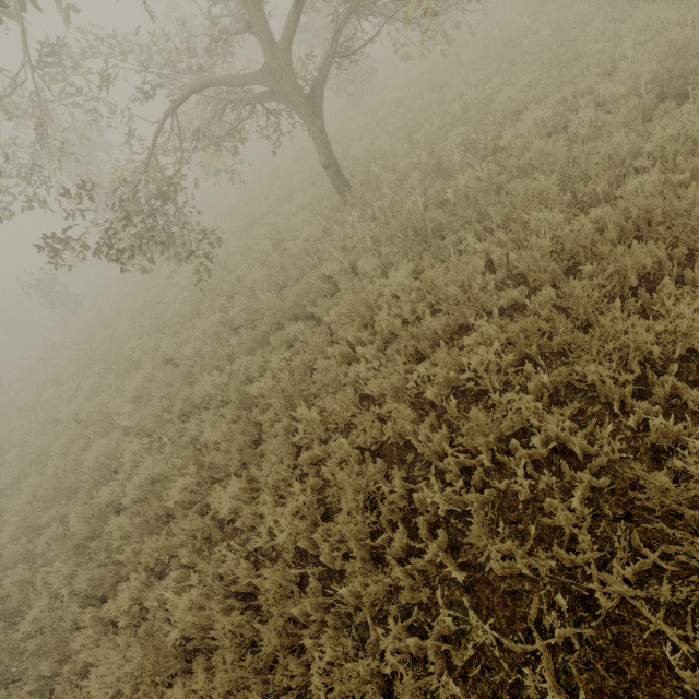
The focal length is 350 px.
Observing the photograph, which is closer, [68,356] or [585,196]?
[585,196]

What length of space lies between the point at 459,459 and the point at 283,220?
962cm

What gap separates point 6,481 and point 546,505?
1292 cm

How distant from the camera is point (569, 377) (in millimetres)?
3689

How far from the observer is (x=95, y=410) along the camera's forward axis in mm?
9469

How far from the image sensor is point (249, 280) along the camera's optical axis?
9.26 m

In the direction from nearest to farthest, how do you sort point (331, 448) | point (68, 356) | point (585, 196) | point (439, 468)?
point (439, 468) < point (331, 448) < point (585, 196) < point (68, 356)

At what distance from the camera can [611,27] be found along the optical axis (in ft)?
23.3

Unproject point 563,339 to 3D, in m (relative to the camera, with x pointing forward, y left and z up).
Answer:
(3.91, -2.39, 0.12)

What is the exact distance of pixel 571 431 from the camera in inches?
135

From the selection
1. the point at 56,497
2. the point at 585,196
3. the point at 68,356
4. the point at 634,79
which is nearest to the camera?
the point at 585,196

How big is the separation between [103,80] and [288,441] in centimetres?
878

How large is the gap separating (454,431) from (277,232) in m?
8.43

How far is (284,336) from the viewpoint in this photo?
6.74m

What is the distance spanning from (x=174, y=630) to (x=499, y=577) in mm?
3410

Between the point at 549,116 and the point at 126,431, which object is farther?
the point at 126,431

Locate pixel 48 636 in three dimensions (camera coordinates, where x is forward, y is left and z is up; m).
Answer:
(4.84, 4.16, -3.97)

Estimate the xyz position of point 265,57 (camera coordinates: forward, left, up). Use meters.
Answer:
(6.91, 1.65, 5.78)

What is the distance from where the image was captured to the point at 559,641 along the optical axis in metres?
2.61

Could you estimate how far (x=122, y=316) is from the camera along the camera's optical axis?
45.0 ft

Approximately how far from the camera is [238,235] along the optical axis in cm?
1259

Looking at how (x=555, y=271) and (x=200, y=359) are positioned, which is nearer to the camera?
(x=555, y=271)
